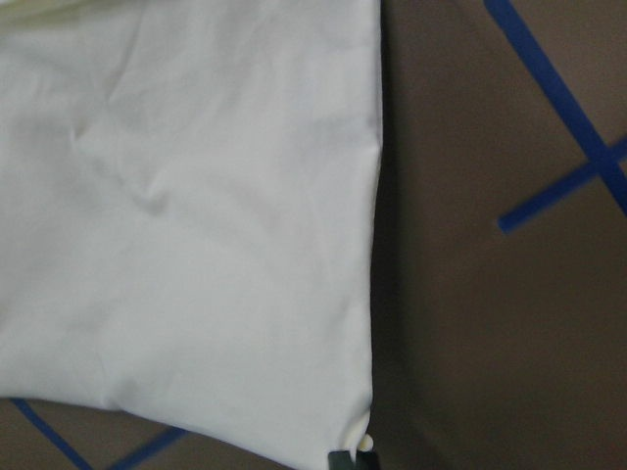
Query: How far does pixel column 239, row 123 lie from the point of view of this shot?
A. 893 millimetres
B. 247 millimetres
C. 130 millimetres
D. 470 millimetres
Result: B. 247 millimetres
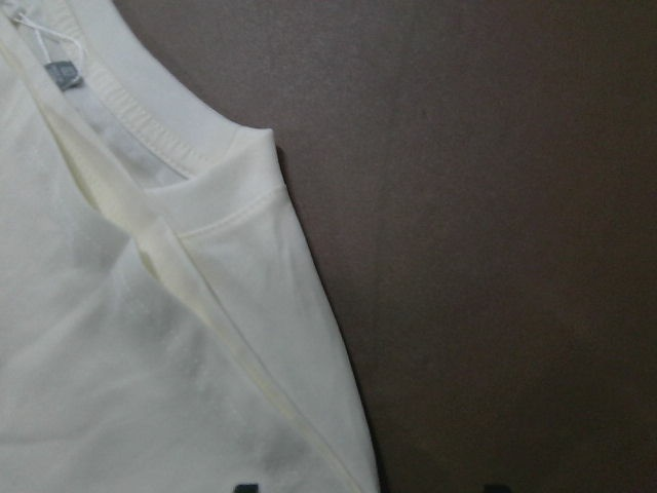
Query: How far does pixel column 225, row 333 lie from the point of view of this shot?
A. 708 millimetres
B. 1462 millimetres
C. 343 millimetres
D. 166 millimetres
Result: D. 166 millimetres
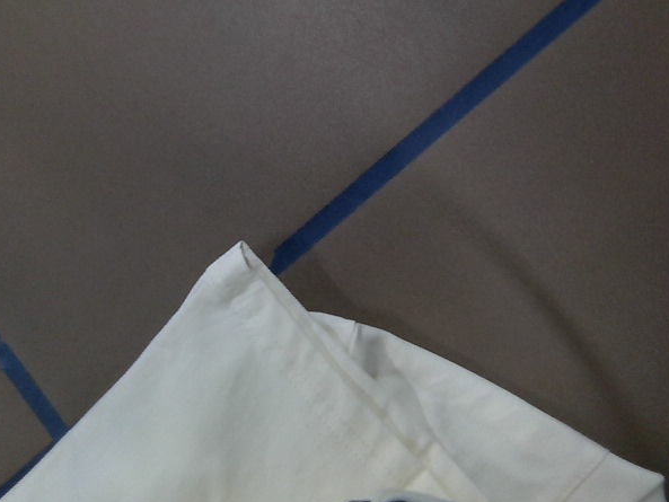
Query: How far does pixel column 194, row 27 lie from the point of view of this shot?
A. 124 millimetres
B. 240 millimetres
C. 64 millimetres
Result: B. 240 millimetres
